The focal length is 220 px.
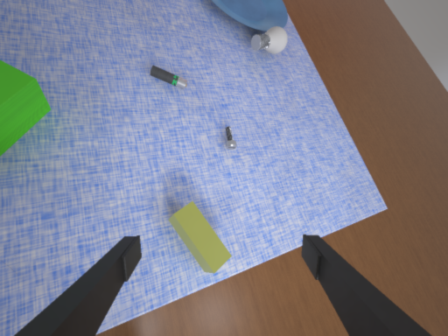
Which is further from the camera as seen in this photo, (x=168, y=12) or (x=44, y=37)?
(x=168, y=12)

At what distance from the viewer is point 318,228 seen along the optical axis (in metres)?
0.320

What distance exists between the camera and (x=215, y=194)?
0.276 meters

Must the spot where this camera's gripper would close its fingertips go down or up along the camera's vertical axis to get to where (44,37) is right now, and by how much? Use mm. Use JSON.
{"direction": "up", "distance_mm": 208}

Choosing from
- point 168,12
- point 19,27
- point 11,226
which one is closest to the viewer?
point 11,226

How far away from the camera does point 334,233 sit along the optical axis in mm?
1374

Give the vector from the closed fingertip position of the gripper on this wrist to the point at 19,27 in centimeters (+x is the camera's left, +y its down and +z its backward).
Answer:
(24.4, -21.6, -12.6)

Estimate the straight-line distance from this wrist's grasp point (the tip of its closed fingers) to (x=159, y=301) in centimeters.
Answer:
12.9

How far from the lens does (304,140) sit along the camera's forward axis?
381 mm

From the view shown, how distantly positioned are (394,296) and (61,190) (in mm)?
1872

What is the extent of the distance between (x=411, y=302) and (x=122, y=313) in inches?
76.29

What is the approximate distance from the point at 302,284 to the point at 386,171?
52.98 inches

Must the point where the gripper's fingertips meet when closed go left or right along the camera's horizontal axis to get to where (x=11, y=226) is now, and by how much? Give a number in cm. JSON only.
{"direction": "left", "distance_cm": 18.5}

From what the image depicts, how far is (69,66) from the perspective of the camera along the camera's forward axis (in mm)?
265

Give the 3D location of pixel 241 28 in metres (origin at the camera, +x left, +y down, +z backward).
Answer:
(-0.036, -0.281, -0.435)

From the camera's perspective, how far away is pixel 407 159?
81.55 inches

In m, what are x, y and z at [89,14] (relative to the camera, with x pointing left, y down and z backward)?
(0.190, -0.217, -0.305)

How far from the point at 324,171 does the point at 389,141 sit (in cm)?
220.3

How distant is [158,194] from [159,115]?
10.7 cm

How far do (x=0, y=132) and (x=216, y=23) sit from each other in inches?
14.78

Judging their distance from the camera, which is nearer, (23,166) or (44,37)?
(23,166)

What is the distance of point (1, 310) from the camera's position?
0.168 metres

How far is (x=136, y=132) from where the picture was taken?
0.266m

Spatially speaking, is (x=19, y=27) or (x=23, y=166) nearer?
(x=23, y=166)

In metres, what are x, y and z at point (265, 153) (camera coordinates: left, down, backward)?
(-0.064, -0.022, -0.335)

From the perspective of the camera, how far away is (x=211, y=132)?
31.0 cm

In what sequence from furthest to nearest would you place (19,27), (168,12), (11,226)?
1. (168,12)
2. (19,27)
3. (11,226)
